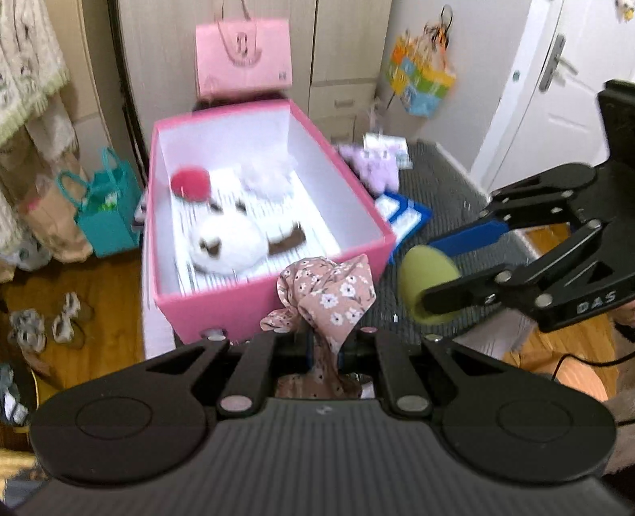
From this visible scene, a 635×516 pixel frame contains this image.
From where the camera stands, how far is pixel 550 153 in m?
0.916

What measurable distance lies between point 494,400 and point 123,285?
129.3 centimetres

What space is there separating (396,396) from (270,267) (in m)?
0.291

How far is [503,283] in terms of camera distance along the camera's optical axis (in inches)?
5.07

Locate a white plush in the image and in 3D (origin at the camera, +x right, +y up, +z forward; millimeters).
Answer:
[226,240], at (-92, 18, 295)

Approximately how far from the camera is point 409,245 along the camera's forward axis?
0.397m

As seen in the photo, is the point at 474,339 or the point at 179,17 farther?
the point at 179,17

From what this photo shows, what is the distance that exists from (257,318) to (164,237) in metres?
0.131

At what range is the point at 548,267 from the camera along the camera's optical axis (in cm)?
11.4

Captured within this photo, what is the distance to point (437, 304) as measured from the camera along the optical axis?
16.3 cm

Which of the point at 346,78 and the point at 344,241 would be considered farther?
the point at 346,78

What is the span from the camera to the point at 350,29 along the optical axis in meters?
0.947

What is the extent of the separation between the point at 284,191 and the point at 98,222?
75.8 cm

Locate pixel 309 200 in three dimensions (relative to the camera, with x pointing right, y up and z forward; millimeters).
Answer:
(-11, 82, 422)

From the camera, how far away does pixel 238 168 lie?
449mm

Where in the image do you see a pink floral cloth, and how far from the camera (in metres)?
(331,292), 0.127 metres

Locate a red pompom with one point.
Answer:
[190,181]

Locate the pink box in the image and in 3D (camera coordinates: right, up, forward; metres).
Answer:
[246, 304], at (-0.056, -0.037, 0.231)

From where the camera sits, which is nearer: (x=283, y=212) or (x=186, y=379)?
(x=186, y=379)

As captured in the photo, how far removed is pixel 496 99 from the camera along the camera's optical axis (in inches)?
27.30

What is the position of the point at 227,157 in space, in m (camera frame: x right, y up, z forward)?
(-0.138, 0.153, 0.428)
